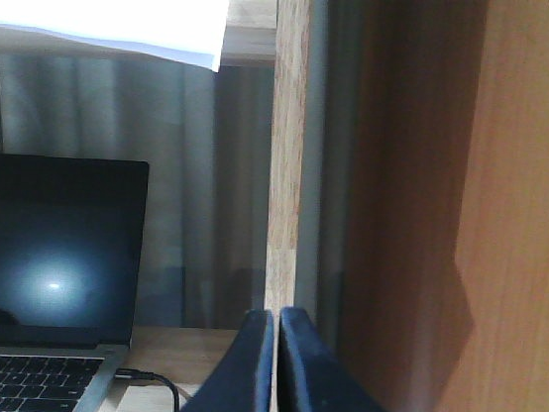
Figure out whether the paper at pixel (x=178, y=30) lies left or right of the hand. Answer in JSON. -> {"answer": "left"}
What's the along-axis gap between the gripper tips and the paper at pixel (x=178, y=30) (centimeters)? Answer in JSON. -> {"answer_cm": 13.3}
